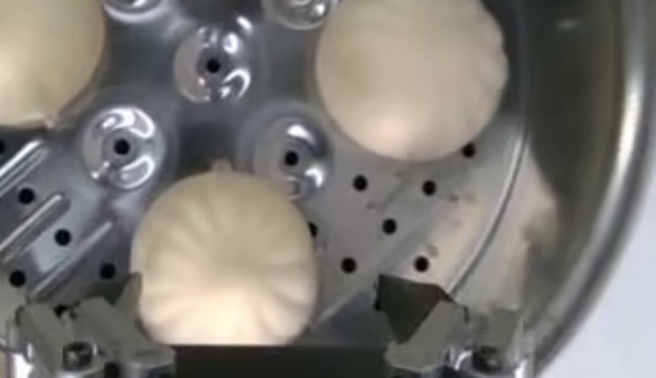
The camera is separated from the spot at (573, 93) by 24.1 cm.
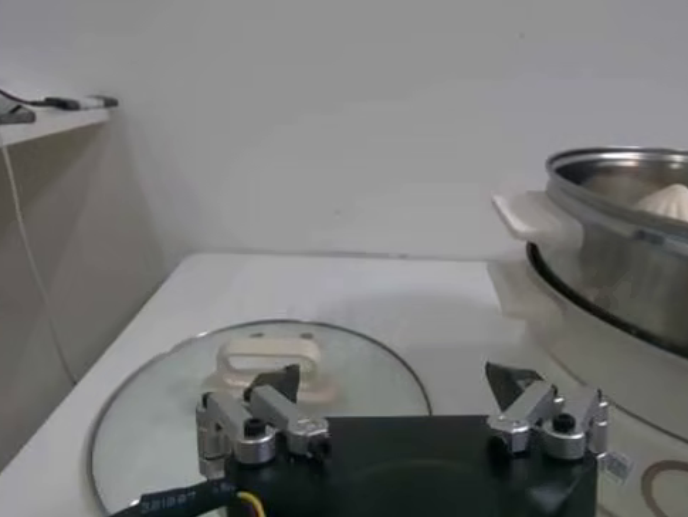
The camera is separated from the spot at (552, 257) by 32.2 cm.
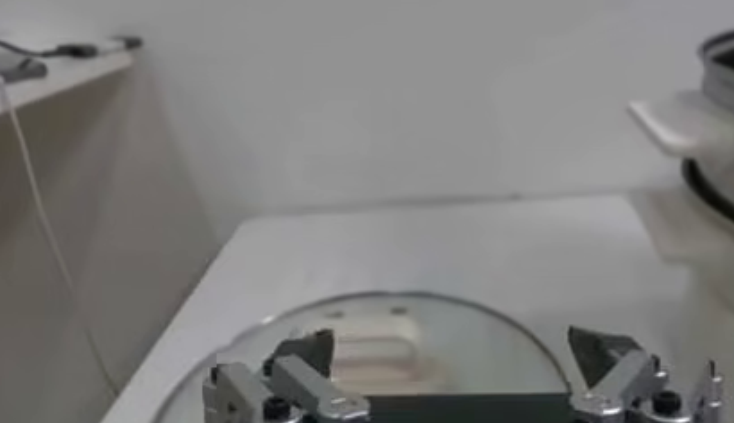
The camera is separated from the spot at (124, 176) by 74.8 cm.
